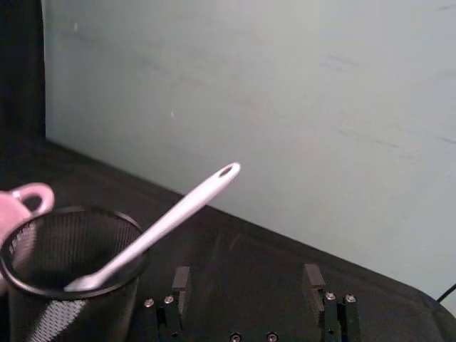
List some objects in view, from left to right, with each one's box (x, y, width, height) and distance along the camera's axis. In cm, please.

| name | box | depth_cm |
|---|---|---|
| black mesh cup | [0, 208, 146, 134] | 21.4 |
| white plastic spoon | [28, 162, 213, 180] | 16.0 |

